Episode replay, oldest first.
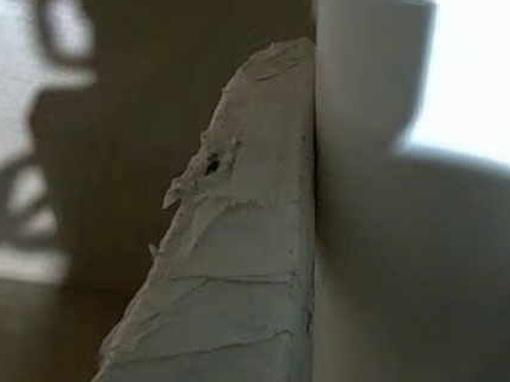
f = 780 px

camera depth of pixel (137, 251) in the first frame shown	0.277 m
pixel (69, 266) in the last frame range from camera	0.273 m
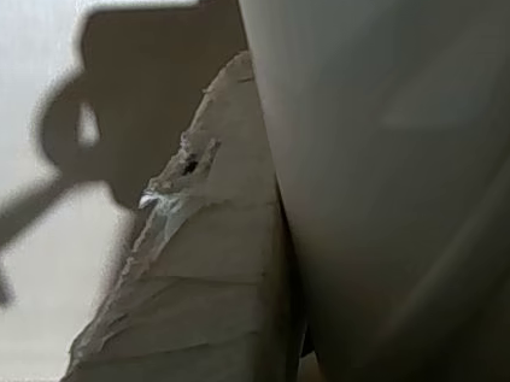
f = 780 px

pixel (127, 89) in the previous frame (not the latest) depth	0.259 m
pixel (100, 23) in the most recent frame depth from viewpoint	0.184 m
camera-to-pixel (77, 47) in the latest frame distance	0.186 m
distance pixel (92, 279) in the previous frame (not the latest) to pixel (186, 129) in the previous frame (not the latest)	0.059 m
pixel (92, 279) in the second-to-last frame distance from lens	0.275 m
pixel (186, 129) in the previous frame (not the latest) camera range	0.267 m
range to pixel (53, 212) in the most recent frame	0.206 m
